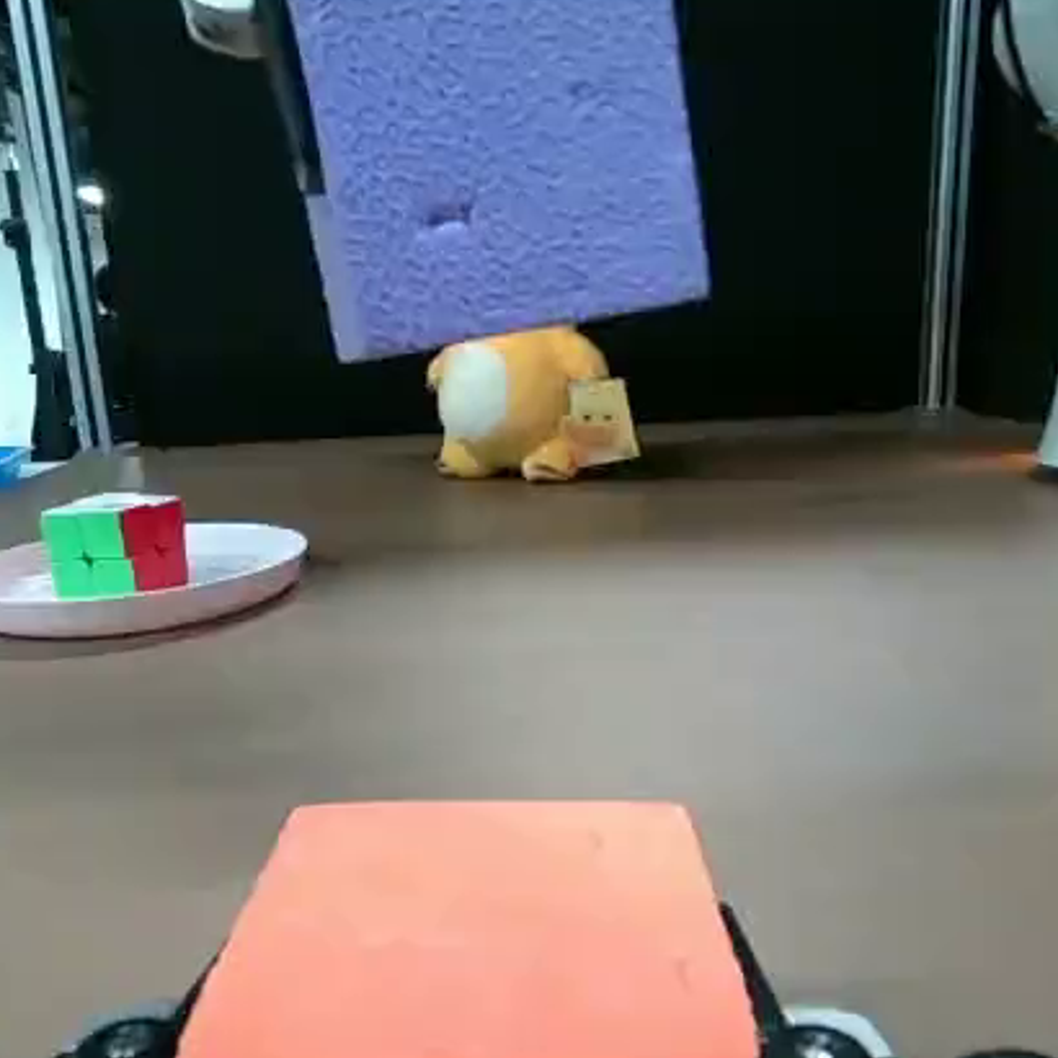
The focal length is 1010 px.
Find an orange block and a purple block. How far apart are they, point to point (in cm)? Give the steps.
Orange block: pixel (470, 1012), depth ≈ 10.6 cm
Purple block: pixel (504, 130), depth ≈ 27.7 cm
Difference in the image plane ≈ 17.7 cm
Depth difference = 27.7 − 10.6 = 17.1 cm
Straight-line distance = √(difference in the image plane² + depth difference²) = √(17.7² + 17.1²) = 24.6 cm
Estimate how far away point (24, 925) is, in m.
0.240
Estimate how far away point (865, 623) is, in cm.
44.8
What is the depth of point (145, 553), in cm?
50.5
